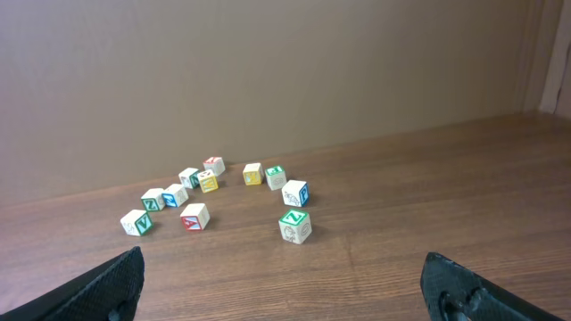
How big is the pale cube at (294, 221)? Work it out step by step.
Actual span: about 4.5 cm
Edges: (292, 209), (298, 243)
Span in the image = sqrt((298 - 292)^2 + (243 - 209)^2) = 35 px
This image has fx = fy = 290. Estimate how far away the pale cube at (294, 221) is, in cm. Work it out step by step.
Depth = focal length * actual span / span in the image = 290 * 4.5 / 35 = 37.3 cm
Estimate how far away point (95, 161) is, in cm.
64.4
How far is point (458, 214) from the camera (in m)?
0.373
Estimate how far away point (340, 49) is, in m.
0.554
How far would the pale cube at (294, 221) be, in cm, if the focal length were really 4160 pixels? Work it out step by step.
Depth = focal length * actual span / span in the image = 4160 * 4.5 / 35 = 534.9 cm
